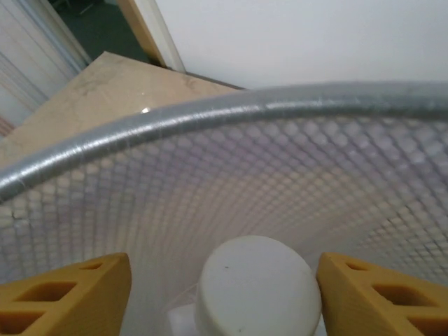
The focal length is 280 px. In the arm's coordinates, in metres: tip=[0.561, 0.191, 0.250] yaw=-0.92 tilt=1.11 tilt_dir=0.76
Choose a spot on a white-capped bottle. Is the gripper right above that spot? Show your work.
White-capped bottle: pixel (255, 283)
Going straight down, the gripper lands at: (224, 265)
Error right in the image ≈ 0.010 m
Error up in the image ≈ -0.008 m
Image right, in the arm's axes = (cos(yaw), sin(yaw)) = (cos(-0.92), sin(-0.92)) = (0.606, -0.796)
Image up, in the arm's axes = (-sin(yaw), cos(yaw)) = (0.796, 0.606)
Move = error right × image right + error up × image up = 0.010 × (0.606, -0.796) + (-0.008) × (0.796, 0.606) = (0.000, -0.013) m
Goal = tip + move = (0.561, 0.191) + (0.000, -0.013) = (0.561, 0.178) m
Distance to move = √(0.000² + (-0.013)²) = 0.013 m
Lined up (within 0.02 m)? 0.013 < 0.02, so yes
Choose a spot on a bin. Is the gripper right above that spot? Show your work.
Bin: pixel (210, 112)
Going straight down, the gripper lands at: (224, 265)
Error right in the image ≈ 0.008 m (measured parallel to the ground, though from here the point appears left of the landing spot)
Error up in the image ≈ 0.018 m
Image right, in the arm's axes = (cos(yaw), sin(yaw)) = (cos(-0.92), sin(-0.92)) = (0.606, -0.796)
Image up, in the arm's axes = (-sin(yaw), cos(yaw)) = (0.796, 0.606)
Move = error right × image right + error up × image up = 0.008 × (0.606, -0.796) + 0.018 × (0.796, 0.606) = (0.019, 0.005) m
Goal = tip + move = (0.561, 0.191) + (0.019, 0.005) = (0.580, 0.196) m
Distance to move = √(0.019² + 0.005²) = 0.01965 m
Lined up (within 0.02 m)? 0.01965 < 0.02, so yes
